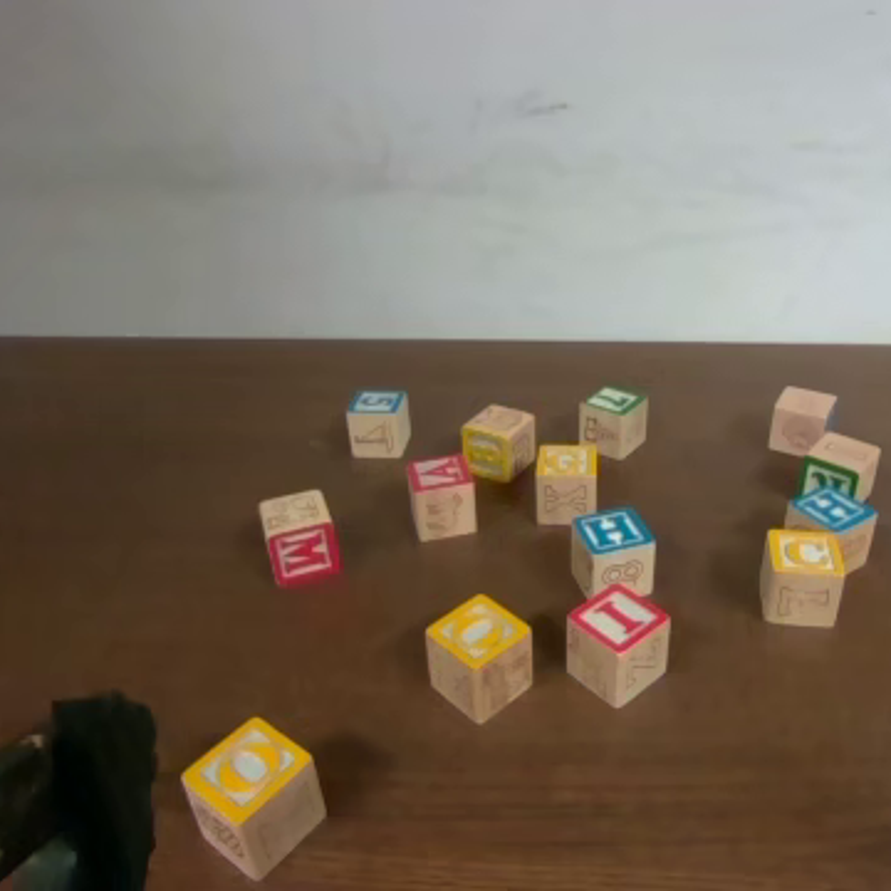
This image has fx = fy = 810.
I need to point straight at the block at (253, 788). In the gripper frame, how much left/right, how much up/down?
3.6 in to the left, 5.2 in down
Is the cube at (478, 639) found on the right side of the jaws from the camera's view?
no
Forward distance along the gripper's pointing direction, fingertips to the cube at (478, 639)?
6.8 in
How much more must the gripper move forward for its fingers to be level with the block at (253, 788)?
4.2 in
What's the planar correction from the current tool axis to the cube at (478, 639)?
1.0 in to the left, 5.0 in down
